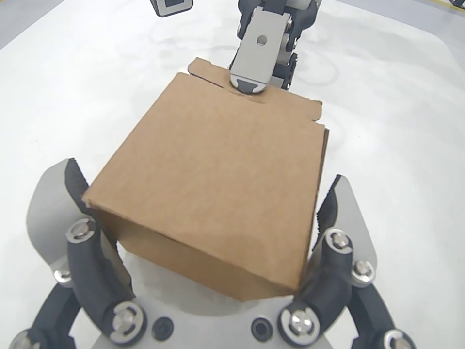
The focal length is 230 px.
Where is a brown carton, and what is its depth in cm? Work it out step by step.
Position in the image: (220, 163)
Edge pixels: (125, 140), (314, 214)
Size in pixels = sqrt((314 - 125)^2 + (214 - 140)^2) = 203 px
Real size ≈ 8.6 cm
Distance from the camera = focal length * real size / size in pixels = 230 * 8.6 / 203 = 9.7 cm
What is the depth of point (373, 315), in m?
0.07
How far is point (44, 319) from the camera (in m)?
0.07
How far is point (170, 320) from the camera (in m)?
0.06
